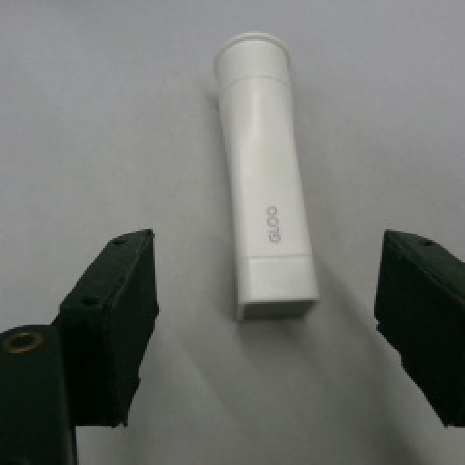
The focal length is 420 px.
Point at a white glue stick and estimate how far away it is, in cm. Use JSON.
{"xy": [266, 175], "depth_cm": 11.7}
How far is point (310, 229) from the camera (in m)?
0.132
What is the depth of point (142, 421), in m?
0.107
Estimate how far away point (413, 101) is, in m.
0.158
